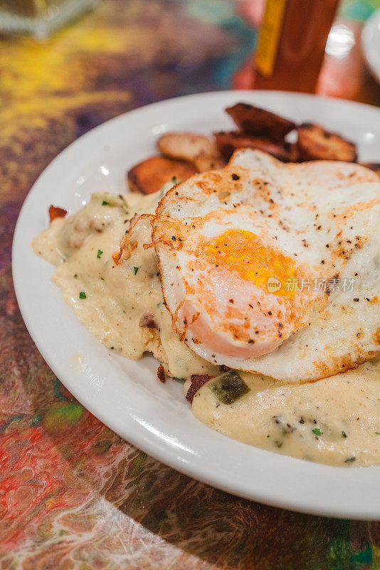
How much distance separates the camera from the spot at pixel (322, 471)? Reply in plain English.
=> The spot at pixel (322, 471) lies at roughly 12.2 inches from the camera.
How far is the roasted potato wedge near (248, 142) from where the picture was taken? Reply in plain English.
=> The camera sees the roasted potato wedge near (248, 142) at a depth of 16.9 inches.
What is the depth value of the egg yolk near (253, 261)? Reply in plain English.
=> Seen from the camera, the egg yolk near (253, 261) lies at a depth of 13.4 inches.
